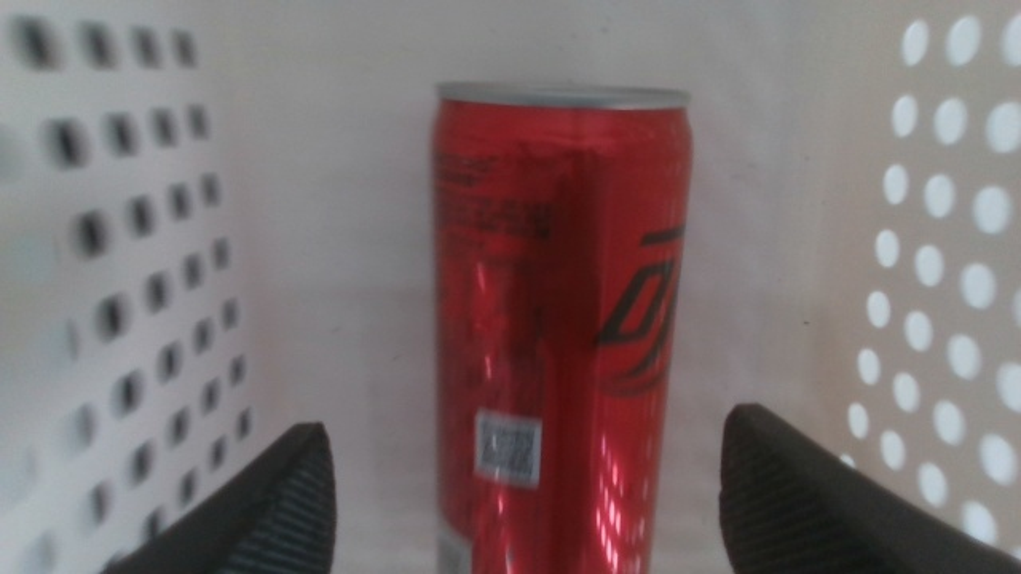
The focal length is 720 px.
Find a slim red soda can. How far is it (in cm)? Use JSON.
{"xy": [557, 319], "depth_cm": 15.6}
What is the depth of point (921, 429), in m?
0.165
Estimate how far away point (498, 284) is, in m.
0.156
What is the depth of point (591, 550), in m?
0.170
